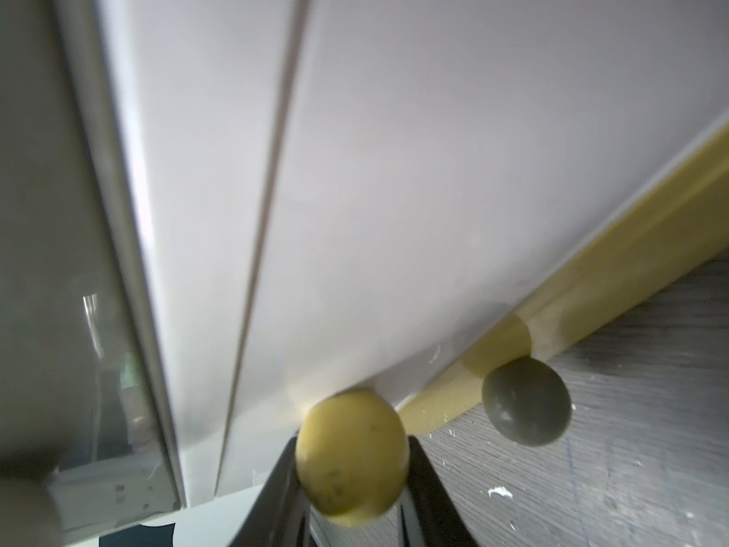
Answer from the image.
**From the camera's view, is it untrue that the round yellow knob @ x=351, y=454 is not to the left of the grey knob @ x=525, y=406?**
yes

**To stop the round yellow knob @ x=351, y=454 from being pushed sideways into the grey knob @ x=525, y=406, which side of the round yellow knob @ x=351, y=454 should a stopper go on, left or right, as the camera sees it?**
right

